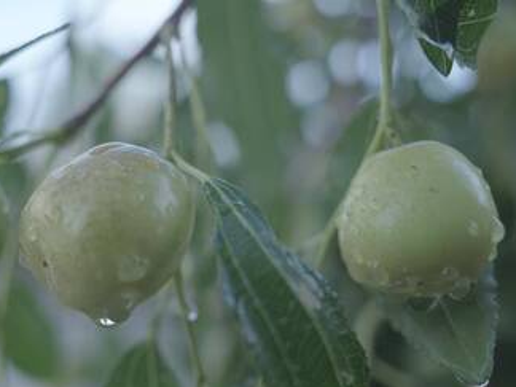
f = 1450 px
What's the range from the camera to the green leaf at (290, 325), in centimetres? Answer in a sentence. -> The green leaf at (290, 325) has a depth from the camera of 24.0 cm.
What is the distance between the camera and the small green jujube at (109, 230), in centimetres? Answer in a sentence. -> The small green jujube at (109, 230) has a depth from the camera of 22.7 cm.
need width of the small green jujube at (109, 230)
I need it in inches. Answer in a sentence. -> The breadth of the small green jujube at (109, 230) is about 1.1 in.
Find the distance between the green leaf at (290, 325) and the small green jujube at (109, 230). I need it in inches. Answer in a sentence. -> The straight-line distance between the green leaf at (290, 325) and the small green jujube at (109, 230) is 1.4 in.
